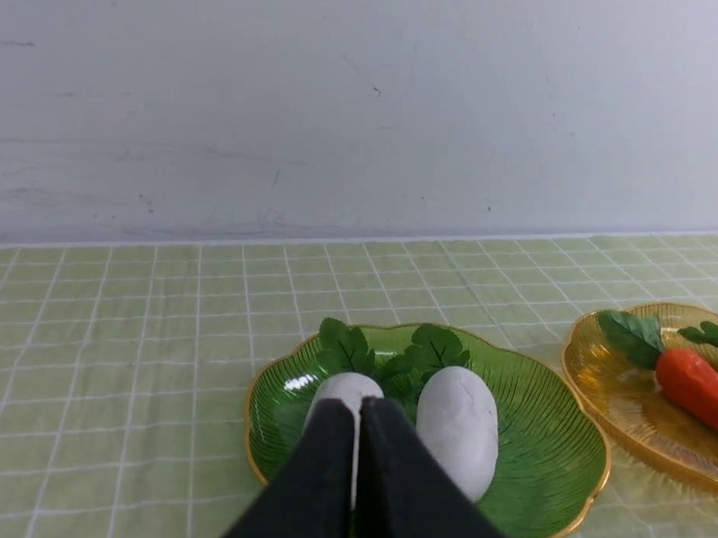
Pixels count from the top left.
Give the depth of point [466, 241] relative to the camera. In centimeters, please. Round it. Approximately 84cm
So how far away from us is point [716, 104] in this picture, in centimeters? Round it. Approximately 83cm
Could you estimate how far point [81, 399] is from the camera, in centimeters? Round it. Approximately 54cm
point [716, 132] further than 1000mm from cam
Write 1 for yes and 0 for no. 0
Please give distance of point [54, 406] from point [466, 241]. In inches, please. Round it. Approximately 20in
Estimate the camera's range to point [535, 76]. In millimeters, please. Approximately 772mm
